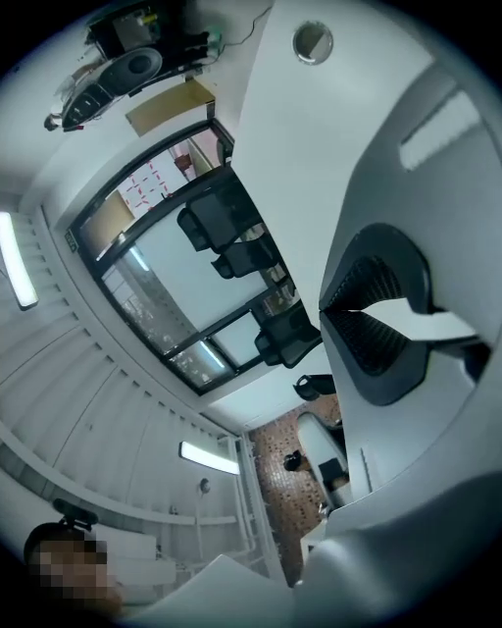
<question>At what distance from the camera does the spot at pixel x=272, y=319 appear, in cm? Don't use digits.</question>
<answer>One hundred thirty-one centimetres</answer>
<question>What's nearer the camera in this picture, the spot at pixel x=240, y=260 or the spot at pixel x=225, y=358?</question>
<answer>The spot at pixel x=240, y=260</answer>
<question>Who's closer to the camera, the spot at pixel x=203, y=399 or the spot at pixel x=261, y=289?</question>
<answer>The spot at pixel x=261, y=289</answer>
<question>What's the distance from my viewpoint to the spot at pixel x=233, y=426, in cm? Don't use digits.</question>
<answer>Two hundred forty-one centimetres</answer>
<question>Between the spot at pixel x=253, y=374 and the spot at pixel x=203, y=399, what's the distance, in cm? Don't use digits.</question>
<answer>Ninety-eight centimetres</answer>
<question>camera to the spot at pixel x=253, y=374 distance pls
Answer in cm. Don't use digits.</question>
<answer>Two hundred fourteen centimetres</answer>
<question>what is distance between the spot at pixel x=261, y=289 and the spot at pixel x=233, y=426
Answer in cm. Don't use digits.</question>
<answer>Two hundred fifty-six centimetres</answer>
